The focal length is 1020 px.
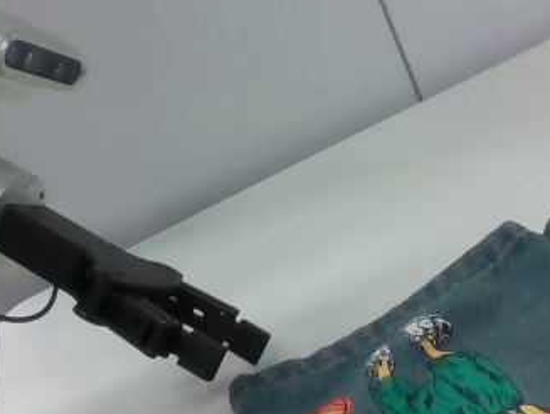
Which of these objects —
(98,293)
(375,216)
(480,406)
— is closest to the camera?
(480,406)

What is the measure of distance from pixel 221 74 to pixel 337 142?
4.67 inches

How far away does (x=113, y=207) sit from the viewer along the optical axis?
2.780 ft

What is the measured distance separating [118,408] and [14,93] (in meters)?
0.192

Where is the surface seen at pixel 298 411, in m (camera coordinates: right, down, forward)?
(0.011, 0.099, 0.499)

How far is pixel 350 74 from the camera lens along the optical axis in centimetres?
86.0

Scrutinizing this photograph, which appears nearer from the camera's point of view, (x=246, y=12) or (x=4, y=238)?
(x=4, y=238)

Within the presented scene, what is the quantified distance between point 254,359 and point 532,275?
15.0 centimetres

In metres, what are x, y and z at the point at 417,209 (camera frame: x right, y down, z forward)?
(0.093, 0.001, 0.672)

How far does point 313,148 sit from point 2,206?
0.386 metres

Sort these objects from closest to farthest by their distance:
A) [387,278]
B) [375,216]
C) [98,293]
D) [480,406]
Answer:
[480,406] → [98,293] → [387,278] → [375,216]

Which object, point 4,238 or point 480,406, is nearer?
point 480,406

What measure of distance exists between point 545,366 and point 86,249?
23.3 cm

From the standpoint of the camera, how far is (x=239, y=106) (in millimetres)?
846

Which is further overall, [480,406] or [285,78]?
[285,78]

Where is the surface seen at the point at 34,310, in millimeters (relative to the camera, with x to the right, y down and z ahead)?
(-190, 82, 797)

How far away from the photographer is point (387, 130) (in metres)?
0.832

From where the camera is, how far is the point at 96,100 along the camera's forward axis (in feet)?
2.675

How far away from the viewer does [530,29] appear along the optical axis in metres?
0.885

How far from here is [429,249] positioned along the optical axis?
2.012ft

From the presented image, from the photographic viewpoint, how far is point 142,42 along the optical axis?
81.0 centimetres

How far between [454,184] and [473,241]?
0.089 meters

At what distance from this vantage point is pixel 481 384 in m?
0.465
